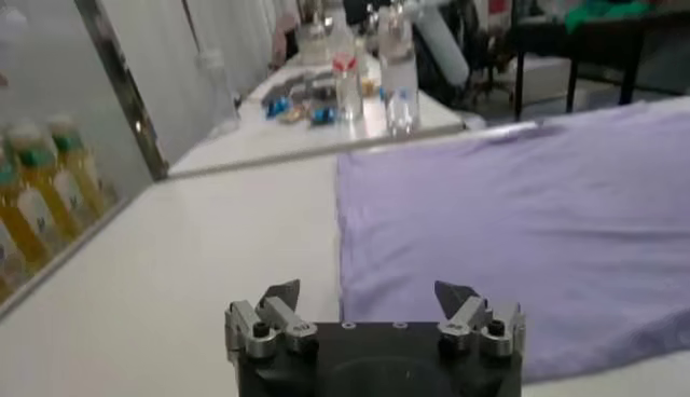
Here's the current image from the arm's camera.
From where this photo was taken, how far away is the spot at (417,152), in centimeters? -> 48.6 cm
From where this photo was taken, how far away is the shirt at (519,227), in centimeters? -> 31.6 cm
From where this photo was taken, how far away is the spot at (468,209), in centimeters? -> 35.4 cm
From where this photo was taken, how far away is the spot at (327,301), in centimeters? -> 27.9 cm
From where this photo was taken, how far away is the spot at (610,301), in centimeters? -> 23.6 cm
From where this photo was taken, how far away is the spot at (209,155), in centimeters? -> 60.3 cm
